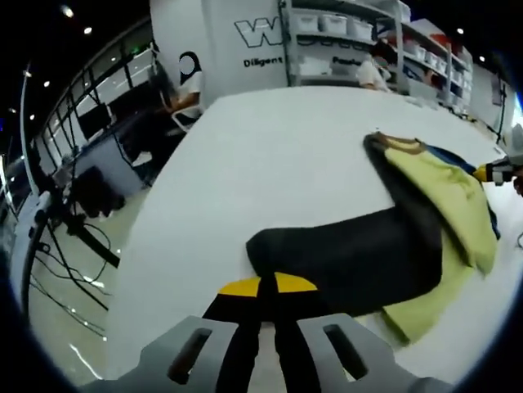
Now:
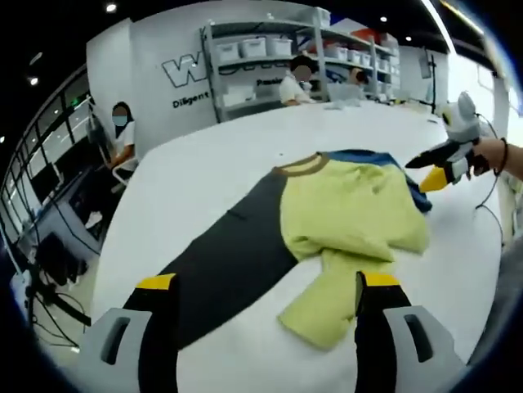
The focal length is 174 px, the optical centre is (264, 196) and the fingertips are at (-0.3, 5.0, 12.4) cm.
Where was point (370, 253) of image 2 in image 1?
[467, 253]
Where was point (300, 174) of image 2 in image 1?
[402, 150]
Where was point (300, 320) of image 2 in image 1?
[403, 311]
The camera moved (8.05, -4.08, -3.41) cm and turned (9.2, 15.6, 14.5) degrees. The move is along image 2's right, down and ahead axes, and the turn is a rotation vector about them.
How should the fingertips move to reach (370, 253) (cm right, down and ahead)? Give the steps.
Match in image 1: (467, 253)
Lens distortion: too large to triangulate
Depth by eye ≈ 16.4 cm
Right of the camera ≈ 12.1 cm
Down from the camera ≈ 6.5 cm
From the fingertips = (right, down, depth) − fingertips = (12.1, 6.5, 16.4) − (-0.3, 5.0, 12.4) = (12.4, 1.5, 4.0) cm
Between the fingers? no
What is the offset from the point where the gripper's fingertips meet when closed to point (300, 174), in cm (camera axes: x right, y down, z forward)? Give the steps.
Match in image 1: (402, 150)
Lens distortion: too large to triangulate
Depth by eye ≈ 34.0 cm
Right of the camera = (x − centre x) × depth / focal length = (300 − 264) × 34.0 / 174 = 7.0 cm
Down from the camera = (y − centre y) × depth / focal length = (174 − 196) × 34.0 / 174 = -4.3 cm
From the fingertips = (right, down, depth) − fingertips = (7.0, -4.3, 34.0) − (-0.3, 5.0, 12.4) = (7.3, -9.3, 21.6) cm
Between the fingers? no
